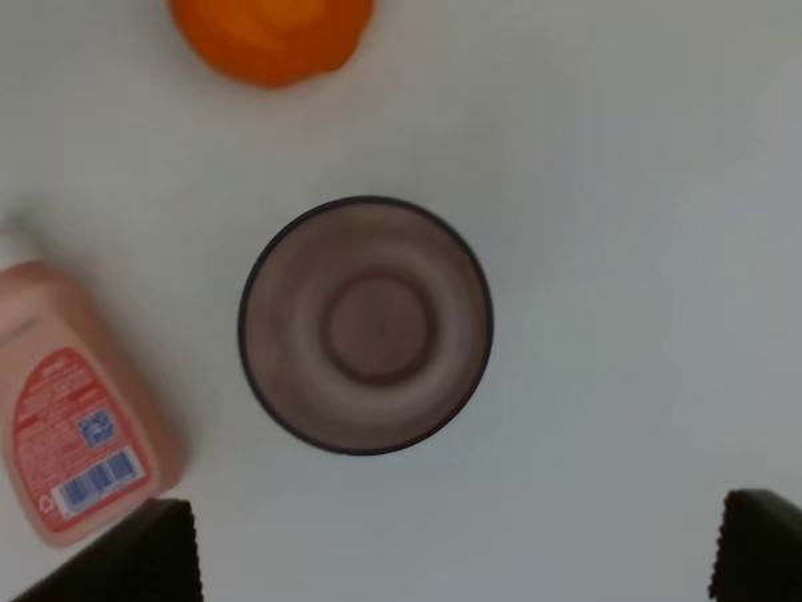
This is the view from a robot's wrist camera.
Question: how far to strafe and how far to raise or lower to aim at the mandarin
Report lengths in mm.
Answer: left: 55 mm, up: 60 mm

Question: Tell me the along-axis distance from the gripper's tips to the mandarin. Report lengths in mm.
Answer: roughly 184 mm

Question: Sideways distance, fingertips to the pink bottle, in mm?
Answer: left: 127 mm

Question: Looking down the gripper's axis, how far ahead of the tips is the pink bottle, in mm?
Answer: roughly 145 mm

